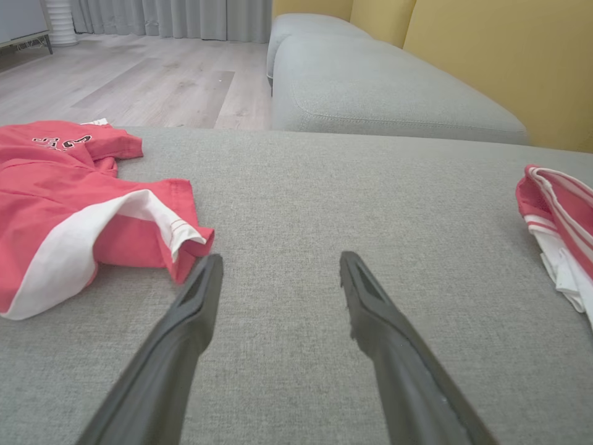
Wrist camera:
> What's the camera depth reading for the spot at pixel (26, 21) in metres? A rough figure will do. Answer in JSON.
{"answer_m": 2.0}
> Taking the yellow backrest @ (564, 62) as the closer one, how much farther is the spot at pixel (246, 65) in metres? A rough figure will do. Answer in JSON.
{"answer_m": 1.8}
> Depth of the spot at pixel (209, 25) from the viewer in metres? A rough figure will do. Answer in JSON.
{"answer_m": 3.3}
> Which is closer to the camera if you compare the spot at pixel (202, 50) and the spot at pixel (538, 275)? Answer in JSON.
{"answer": "spot at pixel (538, 275)"}
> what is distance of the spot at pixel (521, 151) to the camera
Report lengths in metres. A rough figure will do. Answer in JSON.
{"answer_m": 0.5}
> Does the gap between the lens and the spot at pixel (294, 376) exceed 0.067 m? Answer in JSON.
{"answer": true}
